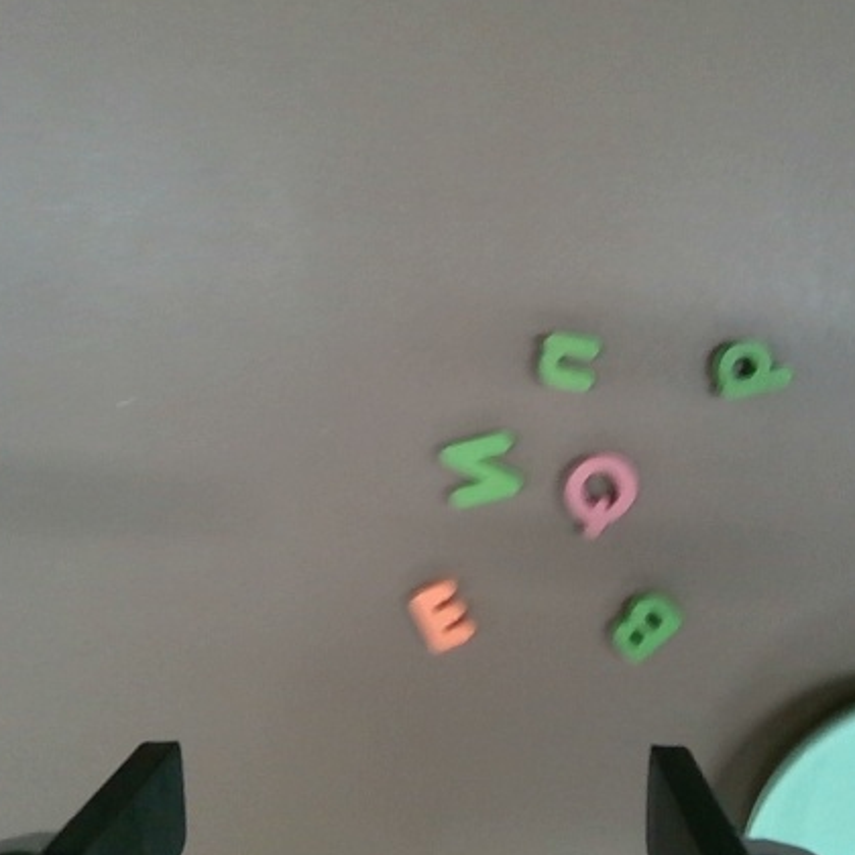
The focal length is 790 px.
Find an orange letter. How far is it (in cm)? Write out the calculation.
Pixel: (438, 609)
Endpoints: (427, 585), (455, 646)
Apparent size = √((455 − 427)² + (646 − 585)²) = 67 px
Physical size ≈ 3.4 cm
Distance from the camera = focal length × physical size ÷ apparent size = 790 × 3.4 ÷ 67 = 40.1 cm
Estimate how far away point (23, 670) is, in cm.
37.9
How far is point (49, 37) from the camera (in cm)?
31.0
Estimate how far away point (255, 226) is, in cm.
33.4
